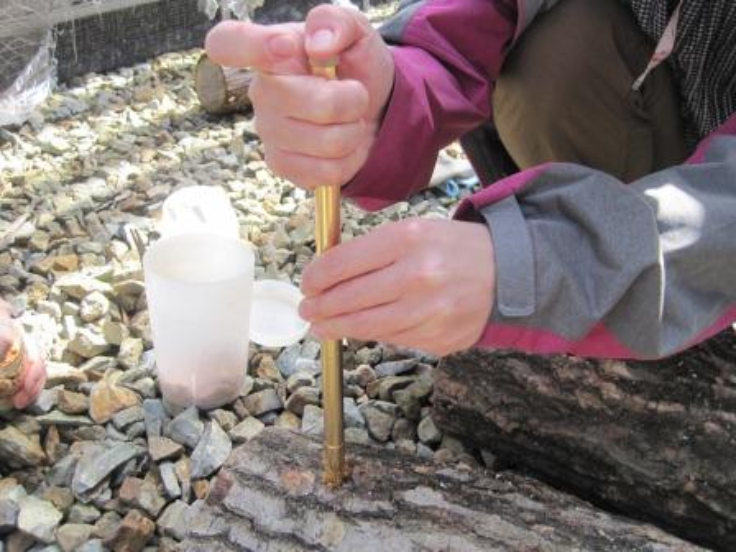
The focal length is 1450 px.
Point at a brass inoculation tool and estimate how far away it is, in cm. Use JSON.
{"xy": [331, 345], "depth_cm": 84.1}
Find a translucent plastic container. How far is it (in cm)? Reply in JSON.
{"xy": [199, 316], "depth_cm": 101.9}
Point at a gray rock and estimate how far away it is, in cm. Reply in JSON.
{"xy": [101, 465], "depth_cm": 100.4}
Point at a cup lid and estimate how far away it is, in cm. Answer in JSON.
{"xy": [276, 314], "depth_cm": 117.2}
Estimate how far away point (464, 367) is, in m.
0.996
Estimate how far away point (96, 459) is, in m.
1.011
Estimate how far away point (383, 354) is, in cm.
113.2
